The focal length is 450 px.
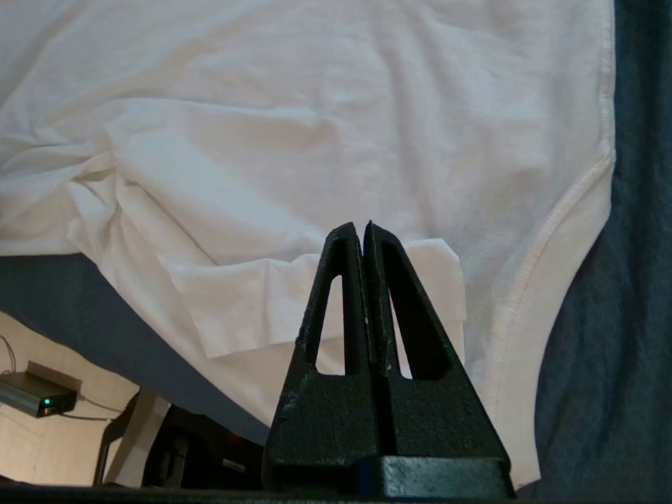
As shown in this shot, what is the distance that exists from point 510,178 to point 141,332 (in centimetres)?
32.8

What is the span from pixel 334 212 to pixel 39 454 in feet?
4.74

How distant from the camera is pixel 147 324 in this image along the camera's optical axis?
0.39 metres

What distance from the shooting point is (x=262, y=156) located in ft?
1.12

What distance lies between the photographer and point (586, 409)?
0.25m

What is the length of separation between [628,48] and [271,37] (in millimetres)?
244

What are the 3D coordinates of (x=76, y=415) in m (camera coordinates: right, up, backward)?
(-0.732, -0.461, -1.236)

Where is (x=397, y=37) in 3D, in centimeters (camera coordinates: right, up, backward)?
(4.3, 15.0, -31.7)

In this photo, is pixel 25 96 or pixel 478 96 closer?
pixel 478 96

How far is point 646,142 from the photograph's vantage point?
251 mm

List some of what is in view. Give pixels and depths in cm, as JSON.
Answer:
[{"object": "shirt", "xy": [292, 106], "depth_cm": 33.9}]

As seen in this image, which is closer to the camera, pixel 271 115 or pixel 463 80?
pixel 463 80

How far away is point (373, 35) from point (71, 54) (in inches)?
12.28

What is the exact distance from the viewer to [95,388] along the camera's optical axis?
1.22 metres

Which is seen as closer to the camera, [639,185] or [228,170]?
[639,185]

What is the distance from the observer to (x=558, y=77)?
26.5 cm

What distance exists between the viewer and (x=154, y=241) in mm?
355

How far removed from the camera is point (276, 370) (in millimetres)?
307
